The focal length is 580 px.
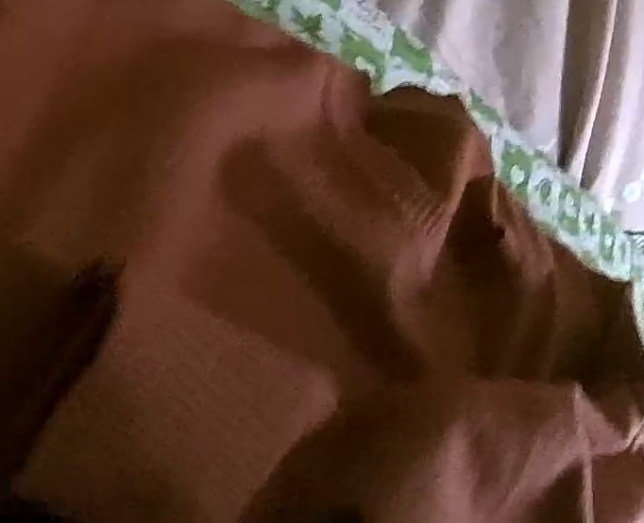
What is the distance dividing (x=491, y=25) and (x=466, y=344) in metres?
0.251

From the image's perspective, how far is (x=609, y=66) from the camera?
0.422 metres

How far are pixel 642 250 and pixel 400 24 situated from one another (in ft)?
1.328

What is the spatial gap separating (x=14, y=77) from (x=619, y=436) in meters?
0.285

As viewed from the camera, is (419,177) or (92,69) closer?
(92,69)

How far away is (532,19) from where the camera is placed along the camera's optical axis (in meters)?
0.381

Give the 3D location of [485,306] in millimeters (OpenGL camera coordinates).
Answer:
(80, -19, -274)

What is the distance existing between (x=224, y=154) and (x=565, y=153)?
0.402 metres

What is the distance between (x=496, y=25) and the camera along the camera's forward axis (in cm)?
38.5

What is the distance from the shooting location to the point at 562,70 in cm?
42.2

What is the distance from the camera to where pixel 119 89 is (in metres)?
0.164

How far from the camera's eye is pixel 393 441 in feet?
0.499

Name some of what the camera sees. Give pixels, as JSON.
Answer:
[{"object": "ribbed cuff", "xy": [184, 410]}]

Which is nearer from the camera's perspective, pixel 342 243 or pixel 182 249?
pixel 182 249

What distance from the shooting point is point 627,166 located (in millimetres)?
524

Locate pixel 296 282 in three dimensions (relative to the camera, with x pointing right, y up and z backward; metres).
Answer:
(-0.009, -0.007, -0.192)

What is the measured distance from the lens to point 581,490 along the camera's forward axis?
0.210 m

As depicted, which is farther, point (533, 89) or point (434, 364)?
point (533, 89)
